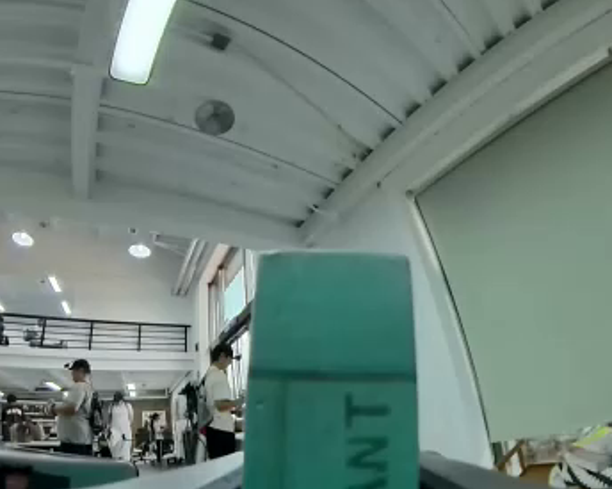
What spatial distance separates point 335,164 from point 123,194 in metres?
1.639

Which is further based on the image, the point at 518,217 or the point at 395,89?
the point at 395,89

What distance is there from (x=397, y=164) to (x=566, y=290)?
1389mm

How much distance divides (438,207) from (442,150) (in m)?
0.390

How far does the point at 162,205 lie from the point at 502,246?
2.378 meters

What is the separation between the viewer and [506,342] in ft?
3.907

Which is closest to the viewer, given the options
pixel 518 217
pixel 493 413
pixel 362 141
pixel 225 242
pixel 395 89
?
pixel 493 413

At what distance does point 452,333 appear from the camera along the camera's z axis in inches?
53.91

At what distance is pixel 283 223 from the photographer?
2666 mm

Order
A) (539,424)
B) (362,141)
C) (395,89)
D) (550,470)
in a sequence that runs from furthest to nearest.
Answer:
(362,141) → (395,89) → (539,424) → (550,470)

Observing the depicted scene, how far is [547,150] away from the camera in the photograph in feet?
4.159

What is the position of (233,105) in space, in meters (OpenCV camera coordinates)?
(-0.446, -0.877, 1.671)

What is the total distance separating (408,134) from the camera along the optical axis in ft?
6.046

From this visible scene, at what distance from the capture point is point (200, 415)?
1.802 meters

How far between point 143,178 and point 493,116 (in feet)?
7.939

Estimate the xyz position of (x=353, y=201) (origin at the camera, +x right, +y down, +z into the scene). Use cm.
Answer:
(38.3, -35.9, 225.1)

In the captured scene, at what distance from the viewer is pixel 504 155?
1.493 m

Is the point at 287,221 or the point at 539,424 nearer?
the point at 539,424

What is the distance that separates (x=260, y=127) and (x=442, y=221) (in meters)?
1.372

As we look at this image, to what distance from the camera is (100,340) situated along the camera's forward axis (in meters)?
4.418

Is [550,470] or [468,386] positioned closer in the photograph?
[550,470]

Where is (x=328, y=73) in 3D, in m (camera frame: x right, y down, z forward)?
(0.116, -1.038, 1.584)

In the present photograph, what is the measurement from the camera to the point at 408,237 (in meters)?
1.737
